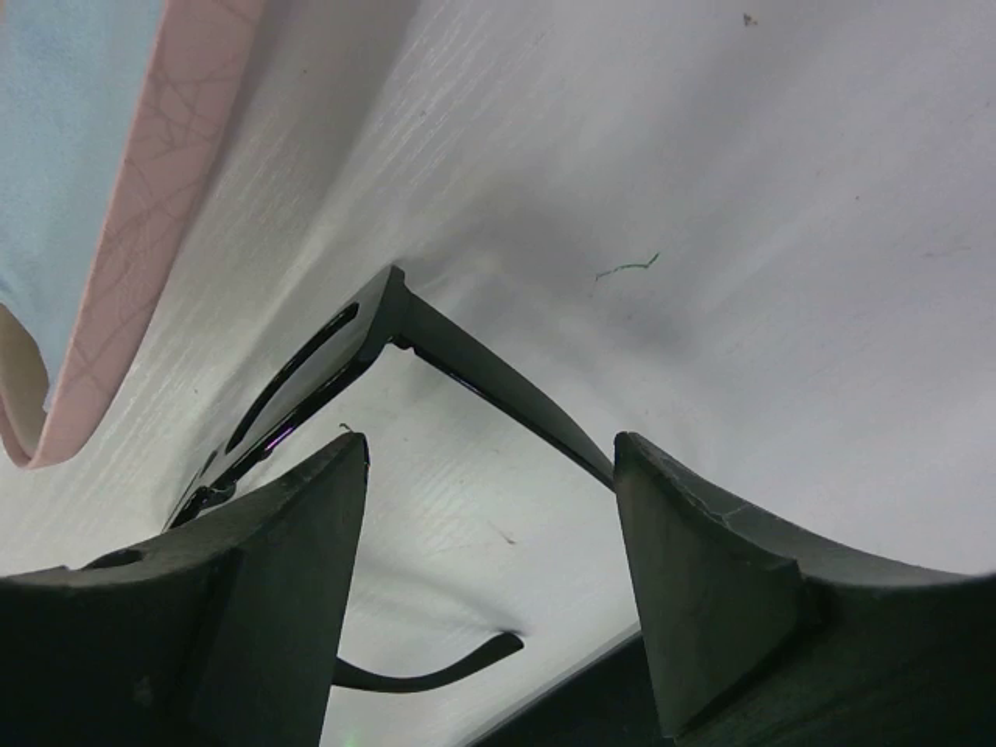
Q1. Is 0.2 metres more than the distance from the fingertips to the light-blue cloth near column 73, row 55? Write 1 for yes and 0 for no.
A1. 1

